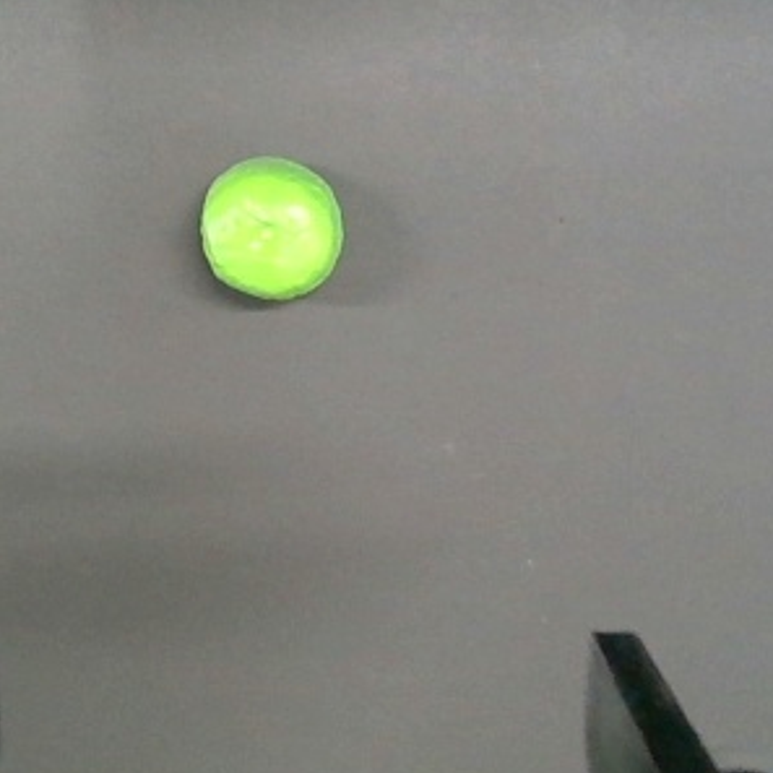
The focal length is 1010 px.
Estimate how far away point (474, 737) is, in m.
0.61
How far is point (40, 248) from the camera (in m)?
0.57
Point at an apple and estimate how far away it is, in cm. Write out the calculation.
Position in the image: (269, 227)
Edges: (199, 229), (342, 229)
Apparent size = 342 − 199 = 143 px
Actual size ≈ 7.2 cm
Depth = focal length × actual size ÷ apparent size = 1010 × 7.2 ÷ 143 = 50.9 cm
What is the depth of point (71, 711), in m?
0.61
